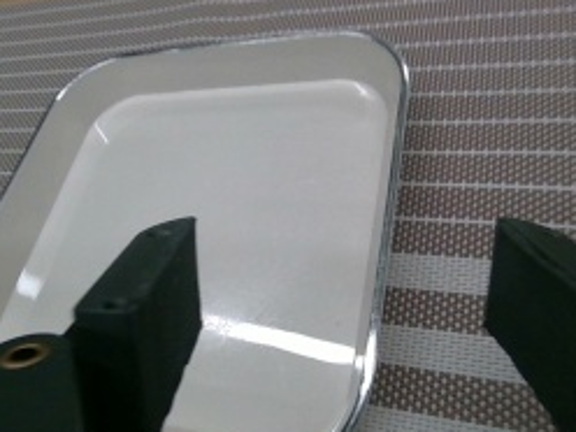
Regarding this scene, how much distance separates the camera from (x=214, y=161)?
0.645 feet

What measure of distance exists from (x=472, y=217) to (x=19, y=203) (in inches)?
6.83

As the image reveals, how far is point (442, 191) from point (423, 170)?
1.0cm

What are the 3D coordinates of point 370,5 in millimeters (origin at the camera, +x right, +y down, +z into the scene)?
(35, -88, 212)

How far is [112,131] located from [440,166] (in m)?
0.143

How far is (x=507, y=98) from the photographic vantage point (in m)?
0.168

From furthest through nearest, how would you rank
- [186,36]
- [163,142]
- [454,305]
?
[186,36] > [163,142] > [454,305]

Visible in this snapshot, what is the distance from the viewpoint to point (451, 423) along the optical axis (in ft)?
0.412

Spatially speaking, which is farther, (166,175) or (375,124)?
(166,175)

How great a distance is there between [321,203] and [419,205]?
0.107ft

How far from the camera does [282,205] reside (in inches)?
6.93

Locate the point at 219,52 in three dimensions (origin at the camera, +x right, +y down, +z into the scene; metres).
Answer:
(-0.028, -0.067, 0.208)

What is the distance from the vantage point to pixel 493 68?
17.6 centimetres

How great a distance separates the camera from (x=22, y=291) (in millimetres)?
197

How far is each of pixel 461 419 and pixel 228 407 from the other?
6.5 cm

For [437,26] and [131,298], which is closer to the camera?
[131,298]

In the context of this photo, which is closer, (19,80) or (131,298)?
(131,298)

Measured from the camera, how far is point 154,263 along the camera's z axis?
3.18 inches

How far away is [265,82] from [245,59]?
0.042 ft

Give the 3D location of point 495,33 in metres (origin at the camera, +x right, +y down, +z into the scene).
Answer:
(0.076, -0.067, 0.183)

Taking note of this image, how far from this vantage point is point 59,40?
11.04 inches

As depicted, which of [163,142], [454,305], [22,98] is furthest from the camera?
[22,98]

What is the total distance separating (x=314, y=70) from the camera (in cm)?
20.0
